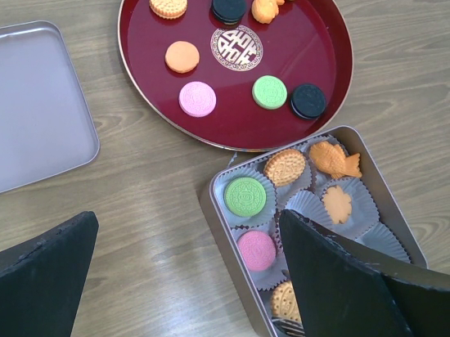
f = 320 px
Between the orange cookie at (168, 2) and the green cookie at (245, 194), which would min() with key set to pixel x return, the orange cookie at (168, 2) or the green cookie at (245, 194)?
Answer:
the orange cookie
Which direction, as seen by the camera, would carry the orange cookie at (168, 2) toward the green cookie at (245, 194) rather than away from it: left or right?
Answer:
right
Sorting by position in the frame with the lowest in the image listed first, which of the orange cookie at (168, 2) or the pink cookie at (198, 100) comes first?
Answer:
the pink cookie
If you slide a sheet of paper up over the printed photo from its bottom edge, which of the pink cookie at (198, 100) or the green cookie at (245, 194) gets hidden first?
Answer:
the green cookie
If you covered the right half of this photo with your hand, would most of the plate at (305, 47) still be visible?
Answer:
no
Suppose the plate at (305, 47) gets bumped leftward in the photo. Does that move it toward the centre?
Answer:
yes
